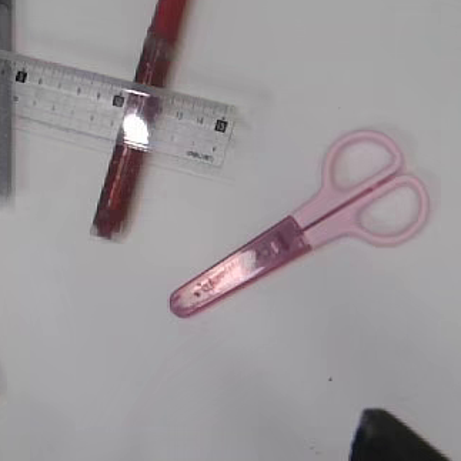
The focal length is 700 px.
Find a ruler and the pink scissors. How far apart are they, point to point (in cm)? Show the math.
Ruler: pixel (57, 97), depth ~ 33.1 cm
Pink scissors: pixel (330, 216), depth ~ 31.4 cm
Offset across the image ~ 13.7 cm
Depth offset = 33.1 - 31.4 = 1.7 cm
Straight-line distance = sqrt(offset across the image**2 + depth offset**2) = sqrt(13.7**2 + 1.7**2) = 13.8 cm
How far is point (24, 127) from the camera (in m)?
0.349
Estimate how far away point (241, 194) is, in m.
0.324
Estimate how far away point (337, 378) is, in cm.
31.0
